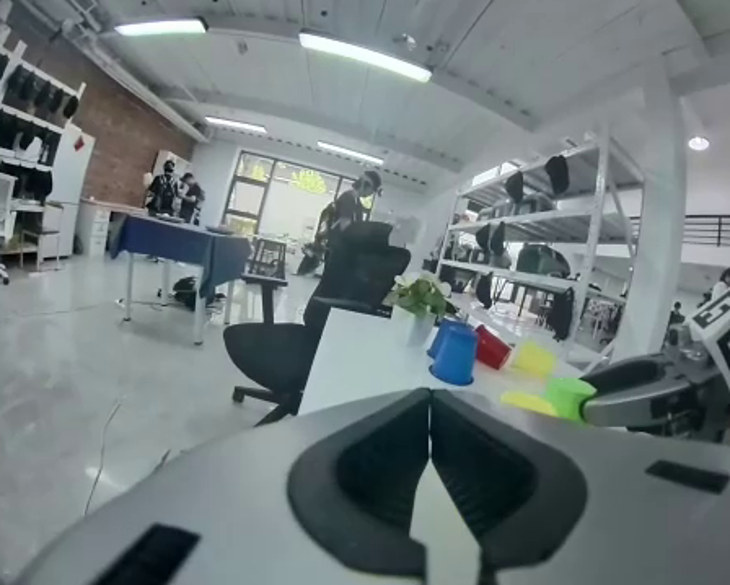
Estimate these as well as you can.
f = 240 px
the surface at <294, 105> depth - 337 cm
range delta the surface at <514, 114> minus the surface at <201, 271> - 35 cm
d_depth(the surface at <272, 160>, the surface at <636, 263>) - 386 cm
distance from camera to the surface at <558, 349> - 105 cm
depth at the surface at <509, 118> - 196 cm
Euclidean the surface at <272, 160>–the surface at <201, 271> - 415 cm
